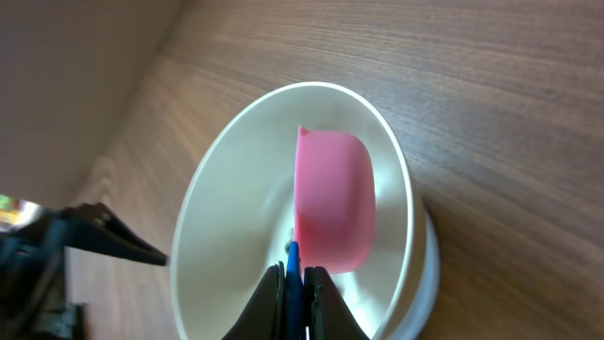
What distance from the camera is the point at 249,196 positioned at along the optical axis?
0.245 metres

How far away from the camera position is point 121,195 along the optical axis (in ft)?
1.991

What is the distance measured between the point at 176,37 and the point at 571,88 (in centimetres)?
73.4

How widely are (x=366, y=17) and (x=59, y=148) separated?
81.7 cm

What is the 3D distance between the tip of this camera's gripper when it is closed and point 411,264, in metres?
0.046

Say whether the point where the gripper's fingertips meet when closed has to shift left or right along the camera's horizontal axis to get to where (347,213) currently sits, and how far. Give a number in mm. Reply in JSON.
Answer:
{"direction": "right", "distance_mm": 20}

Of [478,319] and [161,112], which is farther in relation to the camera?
[161,112]

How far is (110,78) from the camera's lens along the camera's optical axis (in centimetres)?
75.5

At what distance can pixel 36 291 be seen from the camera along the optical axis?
0.661ft

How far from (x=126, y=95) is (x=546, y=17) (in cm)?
85.5

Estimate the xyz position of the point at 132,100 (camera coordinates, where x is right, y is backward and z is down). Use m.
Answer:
(-0.418, -0.766, -0.173)

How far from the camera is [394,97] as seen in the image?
0.261 metres

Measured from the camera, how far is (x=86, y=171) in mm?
823

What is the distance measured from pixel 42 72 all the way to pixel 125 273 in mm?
525

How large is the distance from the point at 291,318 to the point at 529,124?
19.6cm

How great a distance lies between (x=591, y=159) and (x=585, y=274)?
0.202 ft

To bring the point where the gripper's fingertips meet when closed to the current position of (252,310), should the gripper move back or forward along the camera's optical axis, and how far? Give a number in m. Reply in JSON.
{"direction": "back", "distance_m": 0.029}

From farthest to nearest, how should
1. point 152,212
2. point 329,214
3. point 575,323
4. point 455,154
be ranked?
1. point 152,212
2. point 455,154
3. point 575,323
4. point 329,214

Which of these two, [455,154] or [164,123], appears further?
[164,123]

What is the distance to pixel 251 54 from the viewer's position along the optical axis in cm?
44.6

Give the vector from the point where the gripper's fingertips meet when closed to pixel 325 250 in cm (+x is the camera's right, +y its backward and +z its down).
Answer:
(1.1, -3.0, -0.2)

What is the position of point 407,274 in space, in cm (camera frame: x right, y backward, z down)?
(4.0, -11.2, 3.8)

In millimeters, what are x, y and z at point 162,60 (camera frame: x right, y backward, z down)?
(-317, -709, -252)

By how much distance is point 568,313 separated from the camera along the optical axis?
0.152 m

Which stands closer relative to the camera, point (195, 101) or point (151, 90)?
point (195, 101)

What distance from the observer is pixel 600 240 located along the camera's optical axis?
0.153 meters

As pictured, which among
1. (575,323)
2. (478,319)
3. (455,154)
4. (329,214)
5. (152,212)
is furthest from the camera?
(152,212)
